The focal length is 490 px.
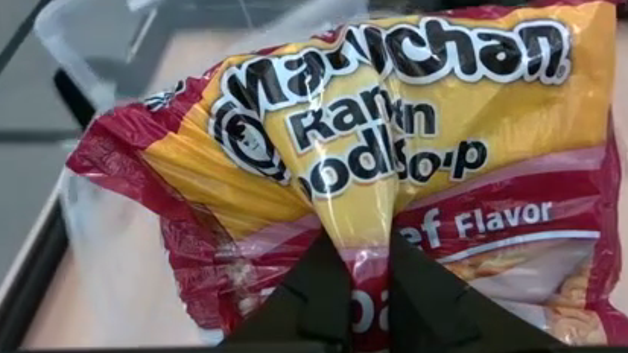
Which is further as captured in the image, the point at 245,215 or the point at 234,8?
the point at 234,8

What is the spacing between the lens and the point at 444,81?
0.10m

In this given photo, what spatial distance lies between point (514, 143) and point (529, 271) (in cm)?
3.1

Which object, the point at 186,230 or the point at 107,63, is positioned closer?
the point at 186,230

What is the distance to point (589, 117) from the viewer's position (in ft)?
0.37

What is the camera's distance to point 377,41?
10.4 cm

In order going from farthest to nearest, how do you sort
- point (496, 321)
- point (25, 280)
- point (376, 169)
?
point (25, 280) > point (376, 169) > point (496, 321)

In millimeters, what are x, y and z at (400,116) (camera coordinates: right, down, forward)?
(18, -13, 104)

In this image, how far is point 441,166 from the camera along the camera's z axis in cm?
10.8

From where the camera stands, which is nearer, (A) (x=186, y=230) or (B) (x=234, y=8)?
(A) (x=186, y=230)

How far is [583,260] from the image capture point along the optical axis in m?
0.12

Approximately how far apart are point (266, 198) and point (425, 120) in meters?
0.04

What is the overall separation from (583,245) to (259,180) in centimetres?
7.8

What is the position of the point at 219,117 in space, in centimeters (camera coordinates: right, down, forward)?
(-2.0, -1.3, 10.5)

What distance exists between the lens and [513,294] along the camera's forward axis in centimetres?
11.8

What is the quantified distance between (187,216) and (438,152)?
0.06 meters

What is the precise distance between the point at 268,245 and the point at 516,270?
0.06m

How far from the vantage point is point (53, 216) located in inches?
18.17

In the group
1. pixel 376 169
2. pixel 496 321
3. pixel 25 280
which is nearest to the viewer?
pixel 496 321

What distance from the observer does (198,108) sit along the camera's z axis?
107 mm

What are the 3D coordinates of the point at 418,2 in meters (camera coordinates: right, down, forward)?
(0.117, -0.194, 0.542)

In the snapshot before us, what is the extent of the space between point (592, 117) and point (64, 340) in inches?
16.84

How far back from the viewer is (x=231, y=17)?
0.49 m
